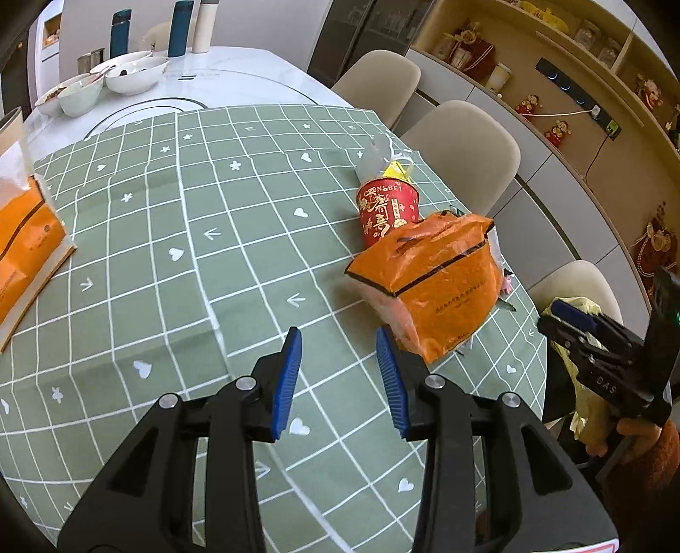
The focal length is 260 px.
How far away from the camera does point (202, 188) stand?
25.1 centimetres

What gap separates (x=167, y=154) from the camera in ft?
0.85

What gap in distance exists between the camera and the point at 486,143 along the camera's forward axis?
71.4 cm

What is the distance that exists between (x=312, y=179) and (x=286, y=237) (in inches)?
4.13

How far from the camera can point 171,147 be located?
269 millimetres

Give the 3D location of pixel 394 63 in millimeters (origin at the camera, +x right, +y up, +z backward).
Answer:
(263, 967, -909)

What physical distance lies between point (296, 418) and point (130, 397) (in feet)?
0.43

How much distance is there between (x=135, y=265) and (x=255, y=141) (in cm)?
23.7

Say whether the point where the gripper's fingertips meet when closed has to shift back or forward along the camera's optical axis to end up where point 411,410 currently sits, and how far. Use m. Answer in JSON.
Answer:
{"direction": "back", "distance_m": 0.063}

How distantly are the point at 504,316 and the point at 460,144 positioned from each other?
0.72 metres

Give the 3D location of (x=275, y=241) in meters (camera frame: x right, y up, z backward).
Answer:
(-0.060, 0.029, -0.247)

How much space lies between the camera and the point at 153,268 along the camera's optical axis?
188 millimetres

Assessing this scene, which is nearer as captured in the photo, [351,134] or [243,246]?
[243,246]

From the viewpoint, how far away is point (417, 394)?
73mm

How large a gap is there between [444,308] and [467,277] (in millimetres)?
36

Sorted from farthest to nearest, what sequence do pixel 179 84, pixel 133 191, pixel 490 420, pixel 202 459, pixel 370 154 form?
pixel 179 84
pixel 370 154
pixel 133 191
pixel 202 459
pixel 490 420

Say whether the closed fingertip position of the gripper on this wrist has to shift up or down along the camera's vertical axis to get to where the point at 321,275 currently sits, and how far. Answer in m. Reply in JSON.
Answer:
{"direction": "up", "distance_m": 0.031}

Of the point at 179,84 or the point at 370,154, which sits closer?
the point at 370,154

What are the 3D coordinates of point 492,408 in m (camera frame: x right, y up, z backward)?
(0.049, -0.044, -0.064)

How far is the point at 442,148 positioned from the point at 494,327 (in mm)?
757

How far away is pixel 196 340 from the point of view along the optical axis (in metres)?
0.17

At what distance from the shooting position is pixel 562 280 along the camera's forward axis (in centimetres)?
36.7

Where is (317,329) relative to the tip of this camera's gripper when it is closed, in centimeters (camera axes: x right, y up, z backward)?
(-1.6, -1.3, -8.5)

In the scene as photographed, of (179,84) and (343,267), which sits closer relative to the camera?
(343,267)

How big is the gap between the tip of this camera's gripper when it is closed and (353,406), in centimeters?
9.4

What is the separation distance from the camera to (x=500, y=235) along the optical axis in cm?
92.3

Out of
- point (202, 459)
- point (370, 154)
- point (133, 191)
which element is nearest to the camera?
point (202, 459)
